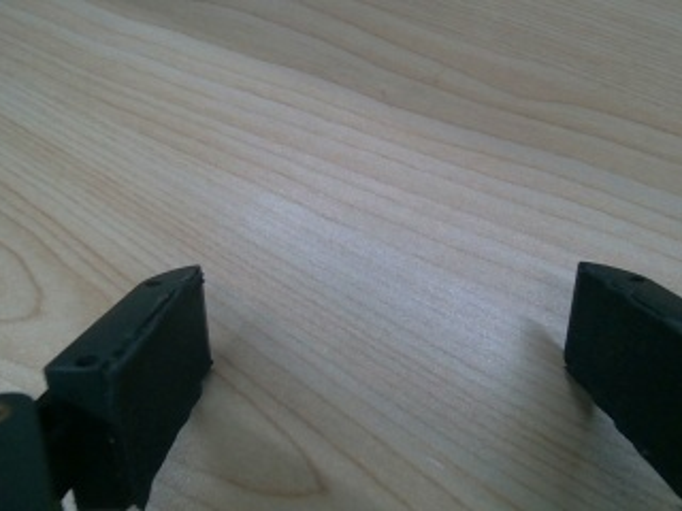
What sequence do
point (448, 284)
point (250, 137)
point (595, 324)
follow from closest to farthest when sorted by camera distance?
point (595, 324)
point (448, 284)
point (250, 137)

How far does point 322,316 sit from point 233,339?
0.02 m

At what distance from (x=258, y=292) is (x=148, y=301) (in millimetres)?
39

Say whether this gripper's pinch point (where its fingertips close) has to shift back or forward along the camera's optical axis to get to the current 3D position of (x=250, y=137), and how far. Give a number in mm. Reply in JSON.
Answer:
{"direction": "forward", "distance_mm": 21}

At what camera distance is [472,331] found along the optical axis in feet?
0.34

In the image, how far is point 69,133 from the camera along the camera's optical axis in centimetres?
13.5

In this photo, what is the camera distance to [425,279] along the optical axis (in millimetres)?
111

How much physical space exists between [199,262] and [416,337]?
5.5 centimetres

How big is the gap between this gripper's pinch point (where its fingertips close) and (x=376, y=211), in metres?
0.02

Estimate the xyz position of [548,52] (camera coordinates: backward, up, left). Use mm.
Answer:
(-151, 67, -69)

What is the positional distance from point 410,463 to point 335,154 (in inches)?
3.20

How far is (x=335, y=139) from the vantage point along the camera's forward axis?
0.13m

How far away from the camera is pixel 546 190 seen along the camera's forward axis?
12.4 cm

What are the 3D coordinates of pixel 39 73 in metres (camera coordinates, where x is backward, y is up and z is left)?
(-0.148, 0.058, 0.096)

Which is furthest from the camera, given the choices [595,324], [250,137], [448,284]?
[250,137]

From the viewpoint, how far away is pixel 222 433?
0.310 feet

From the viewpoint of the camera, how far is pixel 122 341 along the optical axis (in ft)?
0.20

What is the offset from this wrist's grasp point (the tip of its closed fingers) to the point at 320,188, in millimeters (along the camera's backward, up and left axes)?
(-12, 24, 16)

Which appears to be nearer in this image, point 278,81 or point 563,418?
point 563,418

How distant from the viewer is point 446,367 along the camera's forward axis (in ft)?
0.33

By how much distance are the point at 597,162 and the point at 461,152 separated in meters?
0.04

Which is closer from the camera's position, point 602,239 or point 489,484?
point 489,484

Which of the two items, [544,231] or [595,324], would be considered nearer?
[595,324]

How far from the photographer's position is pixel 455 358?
4.00 inches

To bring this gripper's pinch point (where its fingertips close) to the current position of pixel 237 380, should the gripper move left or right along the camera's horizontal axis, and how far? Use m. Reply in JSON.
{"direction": "left", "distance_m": 0.033}

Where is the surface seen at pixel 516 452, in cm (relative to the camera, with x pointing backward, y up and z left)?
(-9.2, -4.0, -3.5)

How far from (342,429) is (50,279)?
3.06 inches
